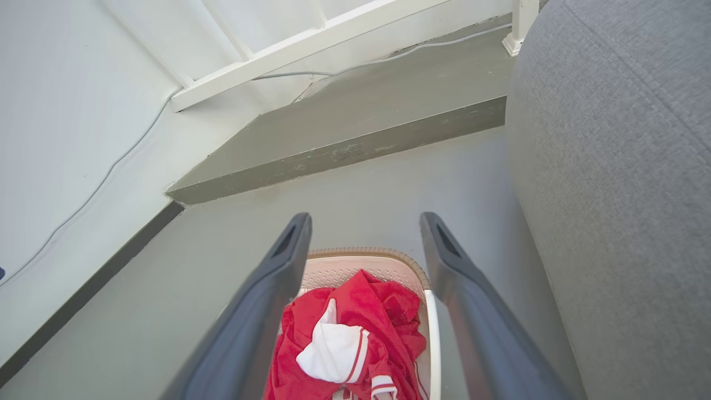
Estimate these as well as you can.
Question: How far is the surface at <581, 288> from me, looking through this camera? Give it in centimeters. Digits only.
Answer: 20.3

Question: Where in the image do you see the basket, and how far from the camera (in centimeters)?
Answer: <361, 264>, 37.6 cm

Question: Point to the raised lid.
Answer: Not in the image

